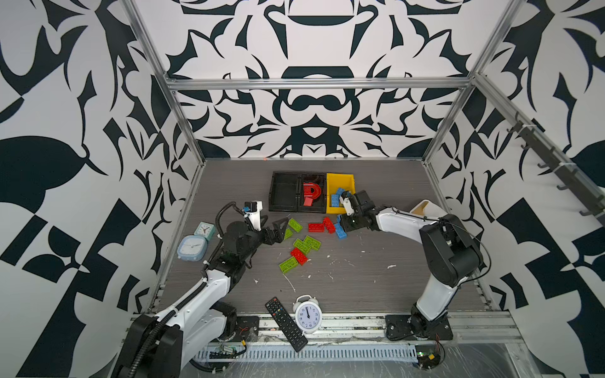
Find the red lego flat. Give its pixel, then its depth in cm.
(313, 227), 97.9 cm
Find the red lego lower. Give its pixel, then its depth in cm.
(302, 259), 88.8 cm
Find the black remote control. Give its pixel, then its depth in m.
(282, 318), 0.759 m
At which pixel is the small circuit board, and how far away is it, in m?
(425, 360), 0.719 m
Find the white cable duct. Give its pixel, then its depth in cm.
(259, 352), 71.7 cm
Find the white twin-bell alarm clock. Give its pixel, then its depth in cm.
(307, 308), 76.8 cm
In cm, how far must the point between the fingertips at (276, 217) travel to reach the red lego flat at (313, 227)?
20.9
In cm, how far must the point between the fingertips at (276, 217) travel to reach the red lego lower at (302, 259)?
19.2
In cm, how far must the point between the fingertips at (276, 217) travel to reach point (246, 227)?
19.1
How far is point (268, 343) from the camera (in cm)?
73.0
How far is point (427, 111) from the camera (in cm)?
108.7
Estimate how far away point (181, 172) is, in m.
1.112
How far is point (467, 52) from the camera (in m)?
0.890
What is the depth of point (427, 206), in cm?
95.6
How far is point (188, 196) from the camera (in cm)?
115.4
